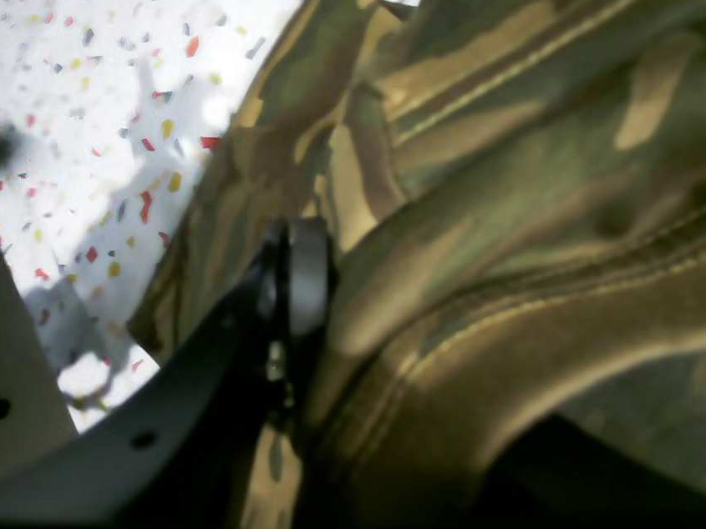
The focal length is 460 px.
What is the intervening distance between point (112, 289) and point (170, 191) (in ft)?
0.250

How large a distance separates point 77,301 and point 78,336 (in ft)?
0.081

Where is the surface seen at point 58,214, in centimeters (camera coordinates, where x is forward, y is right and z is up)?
(33.0, -22.2, 3.8)

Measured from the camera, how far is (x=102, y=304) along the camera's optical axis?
11.61 inches

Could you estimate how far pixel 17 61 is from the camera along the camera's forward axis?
15.41 inches

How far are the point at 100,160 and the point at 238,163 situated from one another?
14.1cm

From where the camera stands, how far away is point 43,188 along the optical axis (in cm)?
34.2

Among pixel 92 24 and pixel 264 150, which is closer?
pixel 264 150

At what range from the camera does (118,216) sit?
30.1cm

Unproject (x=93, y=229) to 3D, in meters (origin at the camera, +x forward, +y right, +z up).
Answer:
(0.309, -0.181, 0.024)

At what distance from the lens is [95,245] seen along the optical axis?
1.004 ft

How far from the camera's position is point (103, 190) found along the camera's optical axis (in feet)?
1.024

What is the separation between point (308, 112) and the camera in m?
0.236

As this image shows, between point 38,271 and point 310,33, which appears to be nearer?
point 310,33

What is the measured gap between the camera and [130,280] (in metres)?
0.285

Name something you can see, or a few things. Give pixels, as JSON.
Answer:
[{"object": "cloth", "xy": [541, 207]}]

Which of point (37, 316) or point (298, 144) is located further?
point (37, 316)

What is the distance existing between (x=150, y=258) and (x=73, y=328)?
8.5 centimetres
